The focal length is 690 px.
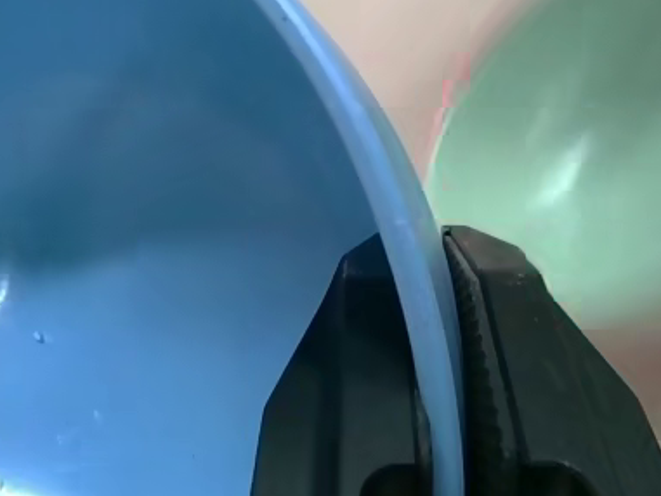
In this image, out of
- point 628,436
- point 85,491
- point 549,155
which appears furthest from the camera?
point 549,155

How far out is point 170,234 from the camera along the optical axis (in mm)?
131

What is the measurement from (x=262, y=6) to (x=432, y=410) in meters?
0.042

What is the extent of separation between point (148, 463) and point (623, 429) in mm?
101

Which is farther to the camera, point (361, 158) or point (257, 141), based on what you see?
point (257, 141)

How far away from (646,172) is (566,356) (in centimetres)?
20.8

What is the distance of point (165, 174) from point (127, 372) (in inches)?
1.64

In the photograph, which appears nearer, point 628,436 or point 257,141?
point 628,436

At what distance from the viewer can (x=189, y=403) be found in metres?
0.132

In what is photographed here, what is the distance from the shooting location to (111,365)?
14.2 centimetres

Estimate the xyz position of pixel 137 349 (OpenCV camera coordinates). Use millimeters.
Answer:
(-38, 20, 139)

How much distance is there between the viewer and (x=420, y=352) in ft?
0.216

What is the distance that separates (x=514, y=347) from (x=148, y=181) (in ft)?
0.283

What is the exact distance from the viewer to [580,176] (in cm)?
26.3

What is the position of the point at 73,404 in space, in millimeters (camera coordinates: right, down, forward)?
(-53, 32, 146)

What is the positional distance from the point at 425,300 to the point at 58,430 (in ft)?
0.359

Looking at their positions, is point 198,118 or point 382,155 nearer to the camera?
point 382,155

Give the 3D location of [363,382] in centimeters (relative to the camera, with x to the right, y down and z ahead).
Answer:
(0.3, 1.3, 6.6)

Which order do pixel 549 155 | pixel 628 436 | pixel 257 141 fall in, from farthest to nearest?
pixel 549 155 > pixel 257 141 > pixel 628 436

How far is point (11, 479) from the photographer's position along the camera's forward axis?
14.9cm

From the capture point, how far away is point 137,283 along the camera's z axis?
0.139 meters

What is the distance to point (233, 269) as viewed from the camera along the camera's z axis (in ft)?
0.407

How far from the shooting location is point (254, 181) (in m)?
0.116
